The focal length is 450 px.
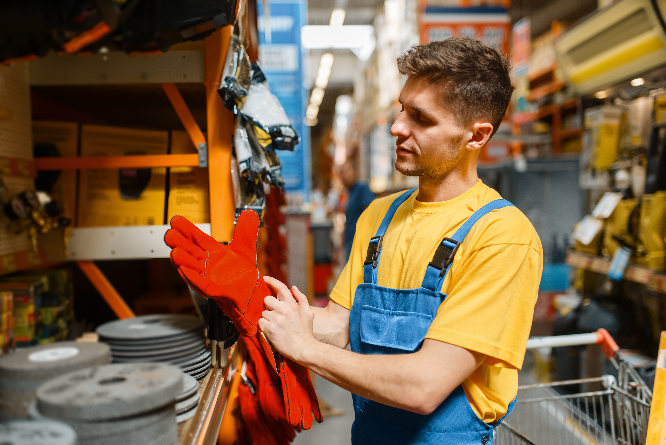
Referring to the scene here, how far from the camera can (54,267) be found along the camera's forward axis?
2.13 metres

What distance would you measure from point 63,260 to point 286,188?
12.6 feet

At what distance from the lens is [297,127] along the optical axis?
541 centimetres

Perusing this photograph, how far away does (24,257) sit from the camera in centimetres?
171

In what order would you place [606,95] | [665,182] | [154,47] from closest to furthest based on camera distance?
[154,47]
[665,182]
[606,95]

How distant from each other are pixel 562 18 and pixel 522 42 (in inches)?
199

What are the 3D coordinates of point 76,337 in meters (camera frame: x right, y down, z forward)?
(-1.13, 0.50, 1.96)

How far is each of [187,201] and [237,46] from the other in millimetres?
645

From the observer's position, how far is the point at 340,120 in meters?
15.0

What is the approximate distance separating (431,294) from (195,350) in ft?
2.36

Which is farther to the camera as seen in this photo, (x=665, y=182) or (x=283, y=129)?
(x=665, y=182)

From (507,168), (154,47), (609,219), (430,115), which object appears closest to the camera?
(154,47)

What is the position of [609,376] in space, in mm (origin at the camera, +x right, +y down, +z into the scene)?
(1192, 661, 1917)

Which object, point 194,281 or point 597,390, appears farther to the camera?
point 597,390

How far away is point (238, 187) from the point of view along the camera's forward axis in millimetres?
1647

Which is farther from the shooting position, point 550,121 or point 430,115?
point 550,121

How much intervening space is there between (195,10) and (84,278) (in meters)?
2.04

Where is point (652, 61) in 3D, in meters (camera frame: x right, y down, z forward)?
(2.26, -1.14, 3.15)

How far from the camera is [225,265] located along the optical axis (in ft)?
3.96

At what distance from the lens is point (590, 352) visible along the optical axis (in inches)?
126

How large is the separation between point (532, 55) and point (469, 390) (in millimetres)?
8013

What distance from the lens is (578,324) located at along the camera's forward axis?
11.0 ft

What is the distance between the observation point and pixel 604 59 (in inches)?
142
